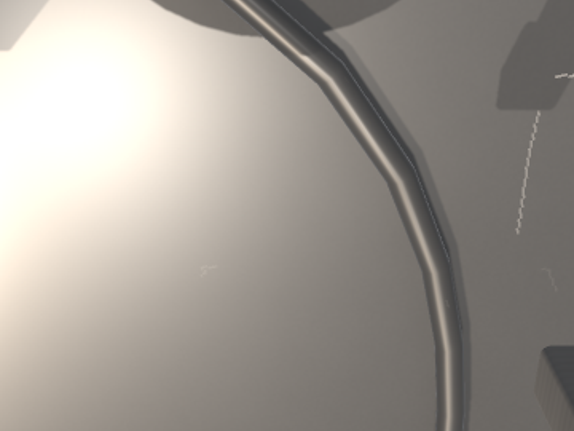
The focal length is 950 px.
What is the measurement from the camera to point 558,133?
0.159 m

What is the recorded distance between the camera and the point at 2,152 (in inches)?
6.02

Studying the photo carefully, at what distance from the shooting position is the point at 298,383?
177 mm

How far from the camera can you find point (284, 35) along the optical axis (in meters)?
0.143

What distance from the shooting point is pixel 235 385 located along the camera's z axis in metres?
0.176

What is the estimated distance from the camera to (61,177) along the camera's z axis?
0.511ft

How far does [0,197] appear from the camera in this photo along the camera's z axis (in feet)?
0.513

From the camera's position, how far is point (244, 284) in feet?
0.549

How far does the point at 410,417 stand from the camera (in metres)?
0.183
